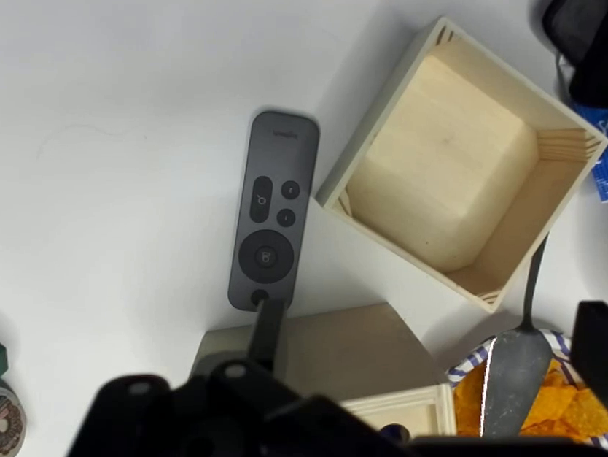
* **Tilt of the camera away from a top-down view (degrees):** 10
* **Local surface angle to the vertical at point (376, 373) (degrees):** 0
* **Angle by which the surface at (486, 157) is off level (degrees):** 1
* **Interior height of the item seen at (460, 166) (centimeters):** 5.9
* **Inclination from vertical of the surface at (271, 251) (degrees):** 89
